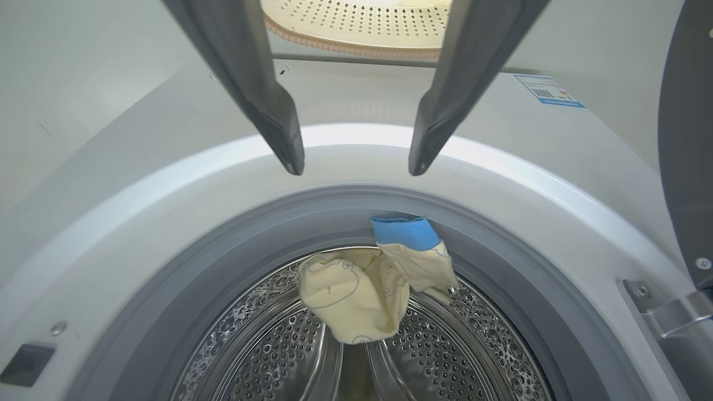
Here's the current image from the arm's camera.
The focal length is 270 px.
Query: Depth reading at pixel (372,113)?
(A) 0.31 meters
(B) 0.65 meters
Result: (A)
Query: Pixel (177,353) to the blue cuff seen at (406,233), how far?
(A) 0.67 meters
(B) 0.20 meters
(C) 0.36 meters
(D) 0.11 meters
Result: (B)
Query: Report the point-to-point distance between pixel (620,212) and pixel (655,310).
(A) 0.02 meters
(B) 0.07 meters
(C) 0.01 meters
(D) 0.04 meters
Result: (B)
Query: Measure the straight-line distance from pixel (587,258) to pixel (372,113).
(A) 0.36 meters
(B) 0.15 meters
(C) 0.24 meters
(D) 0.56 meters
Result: (C)
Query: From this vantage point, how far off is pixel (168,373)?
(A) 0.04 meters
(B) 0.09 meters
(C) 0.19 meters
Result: (C)
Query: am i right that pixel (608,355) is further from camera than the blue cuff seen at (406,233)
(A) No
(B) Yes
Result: (A)
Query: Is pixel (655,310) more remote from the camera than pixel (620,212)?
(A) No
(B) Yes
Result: (A)
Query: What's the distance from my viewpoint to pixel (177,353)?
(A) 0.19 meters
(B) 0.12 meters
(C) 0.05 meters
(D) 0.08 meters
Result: (A)
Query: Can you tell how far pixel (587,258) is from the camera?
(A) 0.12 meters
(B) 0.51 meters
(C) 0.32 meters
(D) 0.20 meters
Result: (D)
